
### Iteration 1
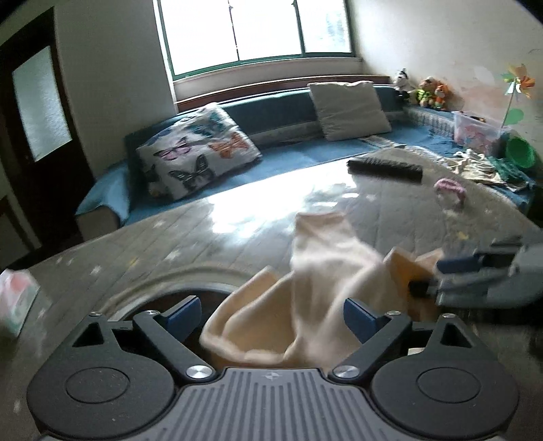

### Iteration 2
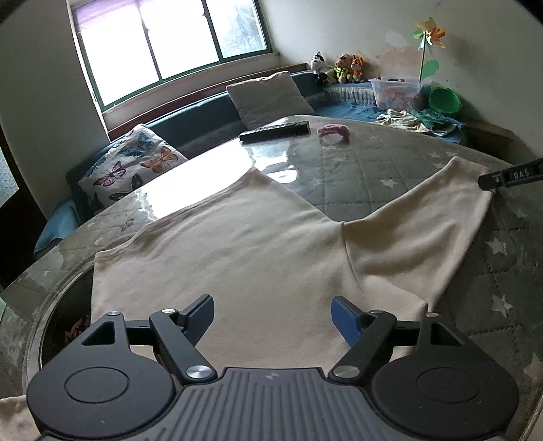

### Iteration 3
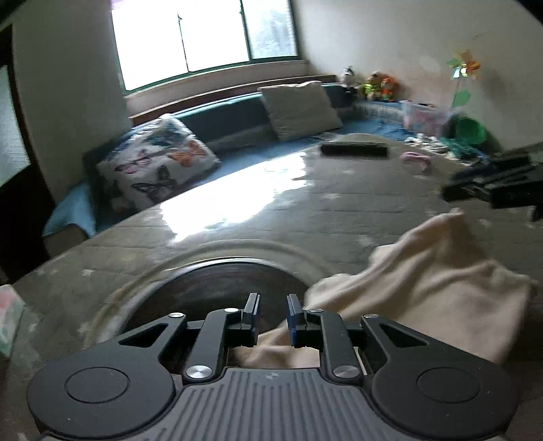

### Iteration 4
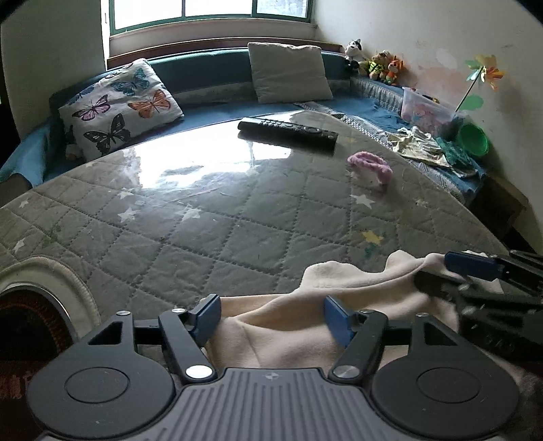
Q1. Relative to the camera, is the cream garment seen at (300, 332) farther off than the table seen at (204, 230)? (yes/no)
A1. No.

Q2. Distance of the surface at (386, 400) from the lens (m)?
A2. 0.05 m.

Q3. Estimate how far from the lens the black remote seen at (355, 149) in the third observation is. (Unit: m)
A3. The depth is 0.53 m.

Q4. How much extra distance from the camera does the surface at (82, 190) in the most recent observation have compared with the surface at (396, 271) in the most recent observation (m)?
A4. My estimate is 0.10 m.

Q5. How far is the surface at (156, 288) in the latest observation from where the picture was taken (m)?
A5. Roughly 0.19 m from the viewpoint.

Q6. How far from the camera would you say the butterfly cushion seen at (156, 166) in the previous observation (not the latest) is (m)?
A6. Around 1.26 m.

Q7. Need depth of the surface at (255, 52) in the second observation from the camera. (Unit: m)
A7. I'd estimate 2.41 m.

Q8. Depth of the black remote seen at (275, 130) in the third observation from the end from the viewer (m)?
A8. Approximately 0.54 m.

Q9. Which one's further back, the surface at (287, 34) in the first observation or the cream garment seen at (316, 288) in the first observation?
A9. The surface at (287, 34) in the first observation is further.

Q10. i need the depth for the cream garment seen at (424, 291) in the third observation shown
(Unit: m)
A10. Around 0.20 m.

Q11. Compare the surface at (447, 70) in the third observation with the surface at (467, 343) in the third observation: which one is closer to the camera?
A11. The surface at (467, 343) in the third observation, it seems.

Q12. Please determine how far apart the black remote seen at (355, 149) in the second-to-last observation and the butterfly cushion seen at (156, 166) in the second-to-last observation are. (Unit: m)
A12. Somewhere around 1.13 m.

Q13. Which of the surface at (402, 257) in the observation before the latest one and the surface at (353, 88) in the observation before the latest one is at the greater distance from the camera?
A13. The surface at (353, 88) in the observation before the latest one is further away.

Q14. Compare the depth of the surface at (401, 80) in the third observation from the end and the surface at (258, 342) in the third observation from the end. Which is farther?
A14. It's the surface at (401, 80) in the third observation from the end.

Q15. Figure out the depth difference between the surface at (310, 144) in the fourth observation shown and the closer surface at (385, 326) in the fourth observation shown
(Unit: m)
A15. Looks like 0.29 m.

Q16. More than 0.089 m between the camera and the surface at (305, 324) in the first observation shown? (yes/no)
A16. Yes.

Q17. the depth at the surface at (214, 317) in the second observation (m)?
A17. 0.20 m, roughly.

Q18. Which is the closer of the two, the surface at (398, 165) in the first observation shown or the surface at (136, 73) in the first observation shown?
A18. the surface at (398, 165) in the first observation shown

